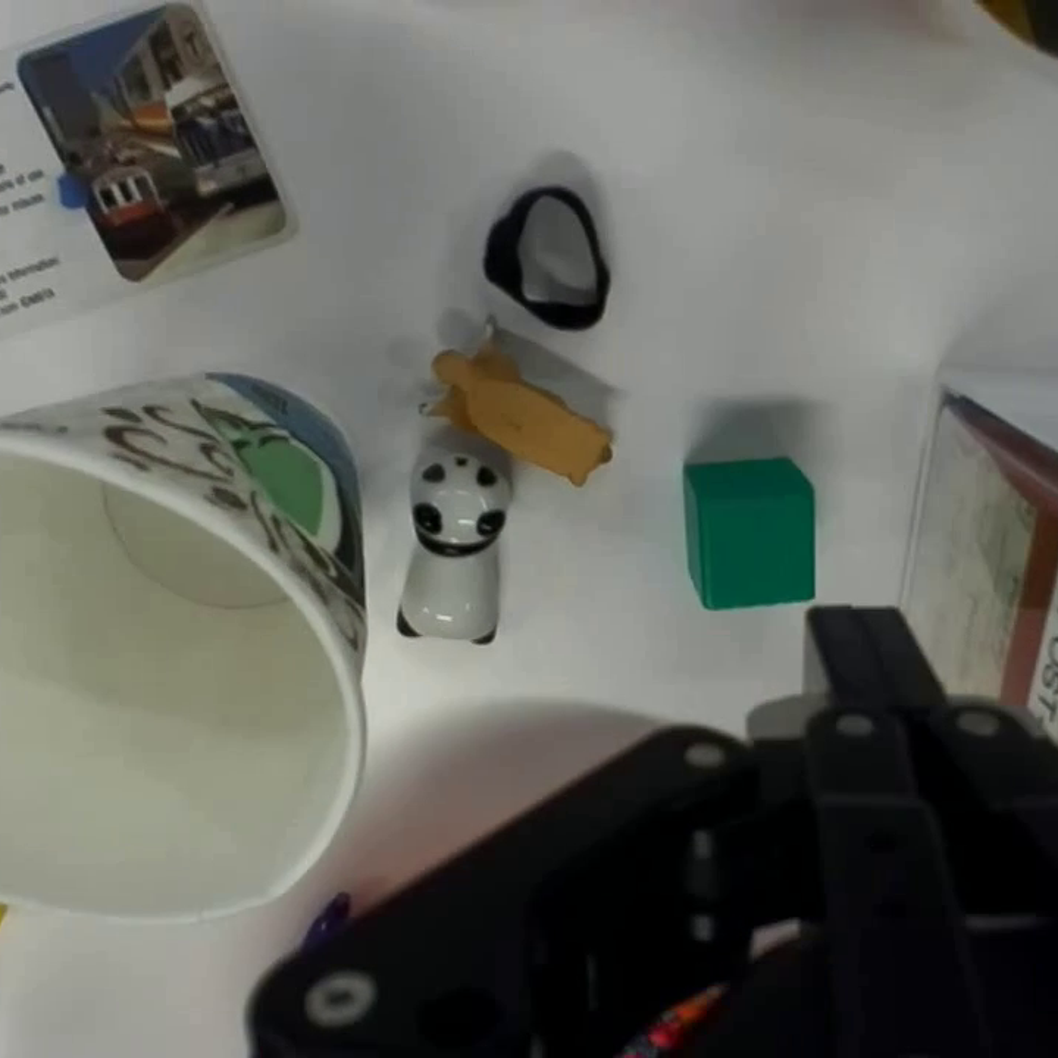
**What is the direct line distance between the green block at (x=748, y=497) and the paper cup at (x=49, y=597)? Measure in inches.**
About 6.3 inches

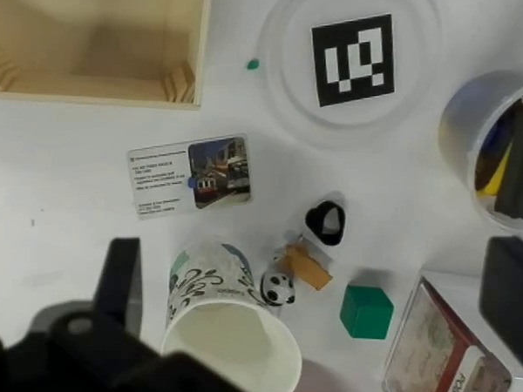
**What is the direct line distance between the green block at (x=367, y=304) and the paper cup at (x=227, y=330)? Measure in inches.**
About 4.3 inches

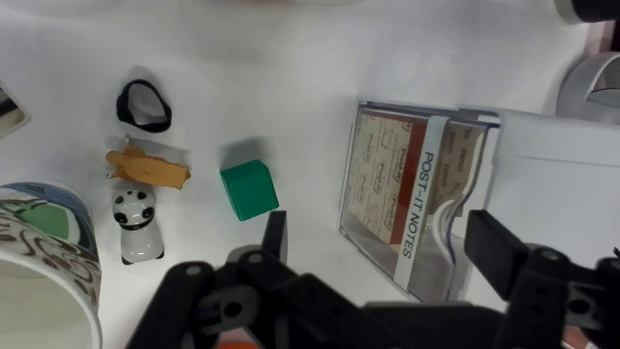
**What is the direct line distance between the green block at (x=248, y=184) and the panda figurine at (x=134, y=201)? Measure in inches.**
About 2.8 inches

